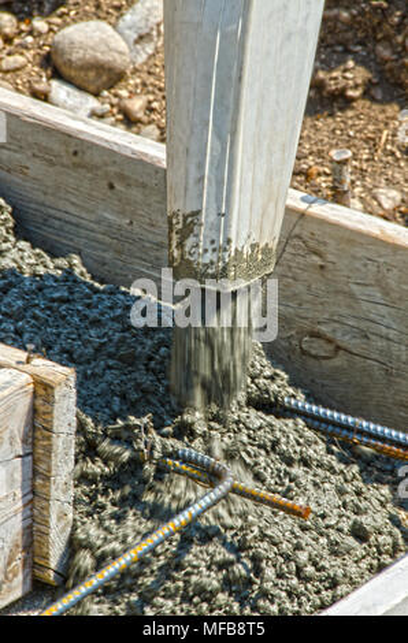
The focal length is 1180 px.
**Between the striped rebar seen at 155,536 and the large rock seen at 91,55, what's the distance in meters? Roughly is fine. Tell me briefly.**
The distance is about 1.5 metres.

**For this image, determine the depth of the large rock seen at 91,55. Answer in meters. Roughly is fine. Tell me briefly.**
Estimated at 2.7 metres.

**narrower than 0.039 metres, the striped rebar seen at 155,536? Answer yes or no.**
yes

**narrower than 0.4 metres, the large rock seen at 91,55? Answer yes or no.**
yes

